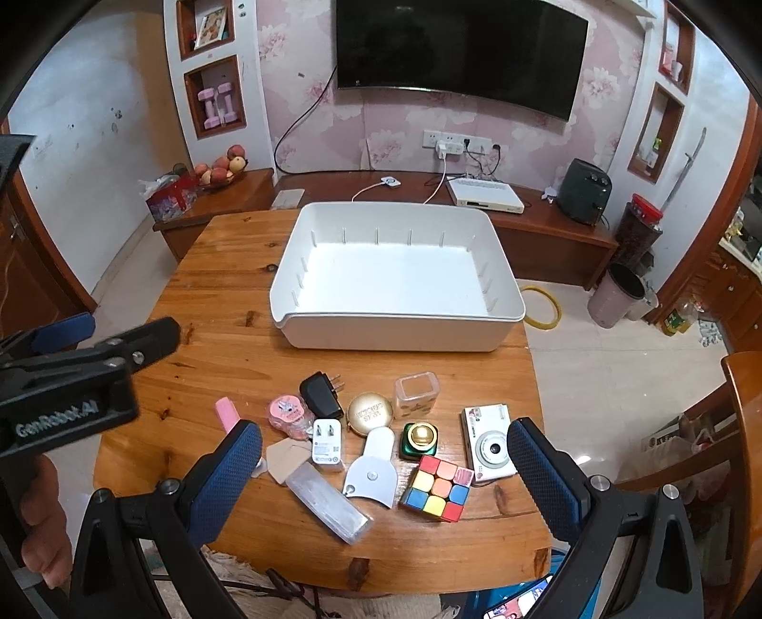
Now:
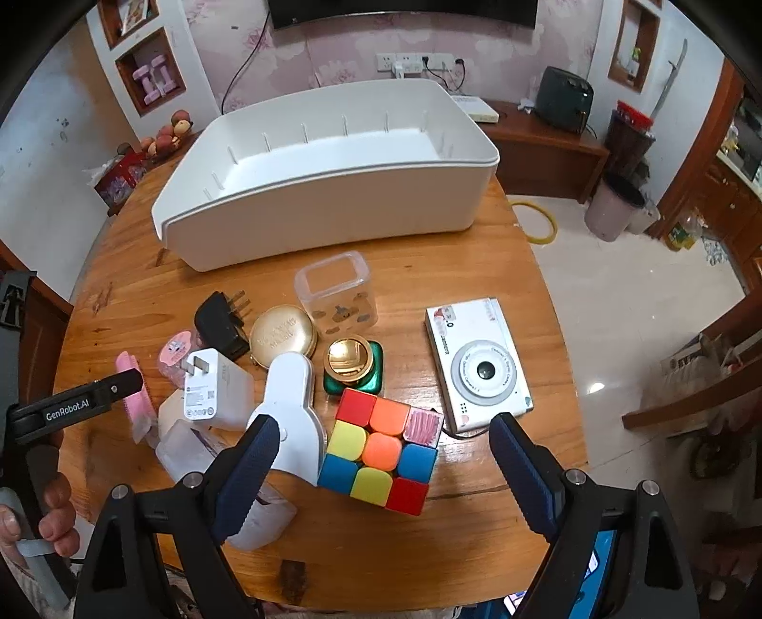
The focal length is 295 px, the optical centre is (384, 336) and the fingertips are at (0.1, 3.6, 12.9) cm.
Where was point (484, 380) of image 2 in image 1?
[493, 454]
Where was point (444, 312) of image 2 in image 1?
[475, 411]
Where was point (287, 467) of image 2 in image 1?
[374, 496]
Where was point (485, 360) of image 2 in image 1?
[495, 443]
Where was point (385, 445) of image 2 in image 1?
[443, 485]
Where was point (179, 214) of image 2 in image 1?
[301, 312]
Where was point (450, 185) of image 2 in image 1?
[490, 330]
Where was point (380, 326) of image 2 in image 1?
[433, 414]
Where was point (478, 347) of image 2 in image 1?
[492, 435]
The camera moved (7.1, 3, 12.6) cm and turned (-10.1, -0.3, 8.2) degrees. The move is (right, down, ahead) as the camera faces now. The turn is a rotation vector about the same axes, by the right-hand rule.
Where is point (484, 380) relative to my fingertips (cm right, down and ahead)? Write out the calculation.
Same point in image 1: (493, 454)
Lens distortion: too large to triangulate
Estimated depth ≈ 17.6 cm
Right of the camera ≈ 6.3 cm
Down from the camera ≈ 2.8 cm
Offset = (right, down, depth) - fingertips = (6.3, 2.8, 17.6) - (0.1, 3.6, 12.9) = (6.2, -0.8, 4.7) cm
Between the fingers? no
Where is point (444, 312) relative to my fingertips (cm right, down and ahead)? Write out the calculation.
Same point in image 1: (475, 411)
Lens distortion: too large to triangulate
Estimated depth ≈ 20.2 cm
Right of the camera = (x - centre x) · depth / focal length = (444 - 384) · 20.2 / 295 = 4.1 cm
Down from the camera = (y - centre y) · depth / focal length = (312 - 336) · 20.2 / 295 = -1.6 cm
Offset = (right, down, depth) - fingertips = (4.1, -1.6, 20.2) - (0.1, 3.6, 12.9) = (4.0, -5.2, 7.3) cm
Between the fingers? no
